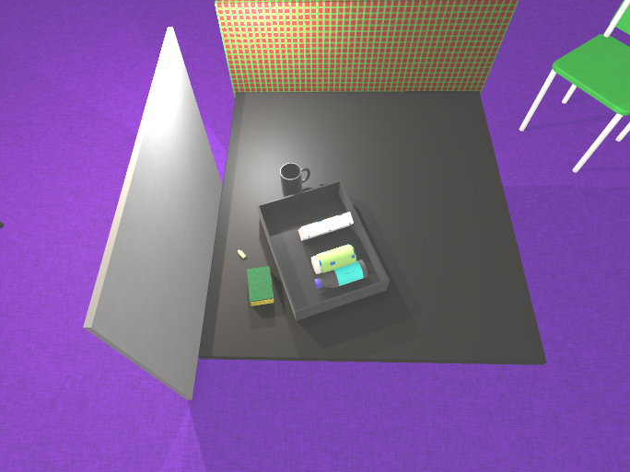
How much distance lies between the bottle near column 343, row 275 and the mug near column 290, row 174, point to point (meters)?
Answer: 0.43 m
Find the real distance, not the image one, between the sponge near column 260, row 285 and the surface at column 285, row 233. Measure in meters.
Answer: 0.22 m
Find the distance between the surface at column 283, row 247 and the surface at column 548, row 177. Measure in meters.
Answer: 1.75 m
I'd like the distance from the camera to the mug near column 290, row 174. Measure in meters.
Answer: 1.57 m
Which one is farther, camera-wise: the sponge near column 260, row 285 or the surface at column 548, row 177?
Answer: the surface at column 548, row 177
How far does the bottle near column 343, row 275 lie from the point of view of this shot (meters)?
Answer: 1.37 m
